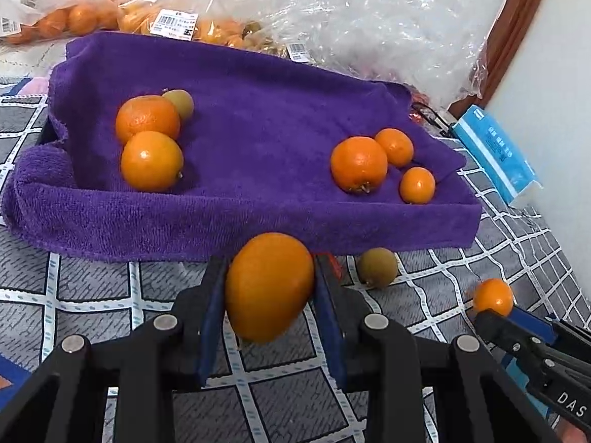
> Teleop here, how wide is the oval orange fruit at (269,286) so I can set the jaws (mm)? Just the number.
41
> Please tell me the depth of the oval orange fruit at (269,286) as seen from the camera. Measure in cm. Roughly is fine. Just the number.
10
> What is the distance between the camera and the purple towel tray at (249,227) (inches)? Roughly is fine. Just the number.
6
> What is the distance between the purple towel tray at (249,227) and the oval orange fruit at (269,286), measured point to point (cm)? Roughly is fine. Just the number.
5
